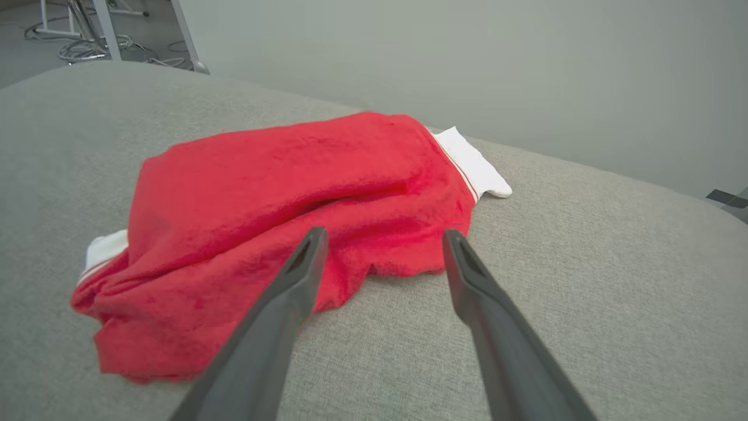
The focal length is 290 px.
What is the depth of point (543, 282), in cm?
21.7
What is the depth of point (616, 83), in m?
0.421
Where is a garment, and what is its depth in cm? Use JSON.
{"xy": [357, 174], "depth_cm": 19.8}
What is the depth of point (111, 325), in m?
0.141
